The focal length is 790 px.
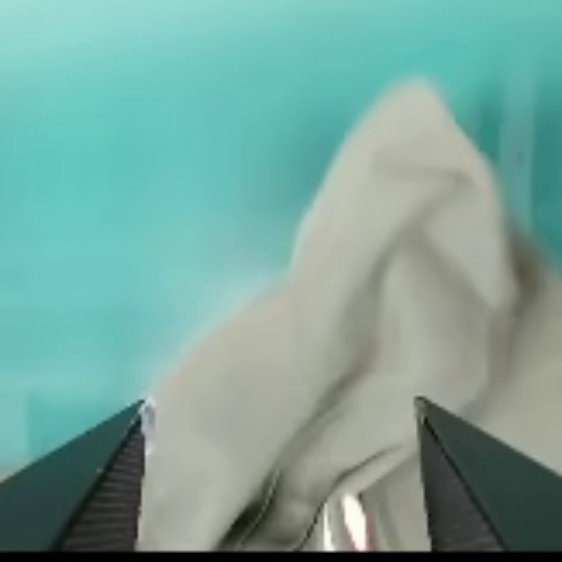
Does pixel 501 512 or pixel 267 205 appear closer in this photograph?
pixel 501 512

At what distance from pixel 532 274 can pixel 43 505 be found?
10.42 inches

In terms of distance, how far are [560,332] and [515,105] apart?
10.1 centimetres

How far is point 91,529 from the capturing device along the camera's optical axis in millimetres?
128

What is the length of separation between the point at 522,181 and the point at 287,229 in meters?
0.105

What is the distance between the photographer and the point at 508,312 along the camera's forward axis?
0.333m

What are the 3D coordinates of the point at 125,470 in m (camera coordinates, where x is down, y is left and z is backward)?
(0.035, 0.029, -0.145)

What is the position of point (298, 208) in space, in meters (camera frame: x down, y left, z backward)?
(-0.034, -0.008, -0.372)

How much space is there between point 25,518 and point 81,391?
289 millimetres

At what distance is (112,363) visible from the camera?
38.7 centimetres

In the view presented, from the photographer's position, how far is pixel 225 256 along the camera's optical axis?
379mm

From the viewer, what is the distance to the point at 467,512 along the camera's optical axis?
14.5 centimetres

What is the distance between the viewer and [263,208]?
377mm

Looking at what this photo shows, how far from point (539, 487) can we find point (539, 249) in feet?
0.751

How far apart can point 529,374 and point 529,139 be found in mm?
102

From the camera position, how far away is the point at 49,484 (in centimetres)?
12.0

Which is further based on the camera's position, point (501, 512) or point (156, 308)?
point (156, 308)

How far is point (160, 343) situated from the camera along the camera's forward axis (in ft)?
1.251

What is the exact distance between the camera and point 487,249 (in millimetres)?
329

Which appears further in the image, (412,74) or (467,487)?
(412,74)

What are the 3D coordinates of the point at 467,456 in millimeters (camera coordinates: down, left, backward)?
(33, -34, -147)
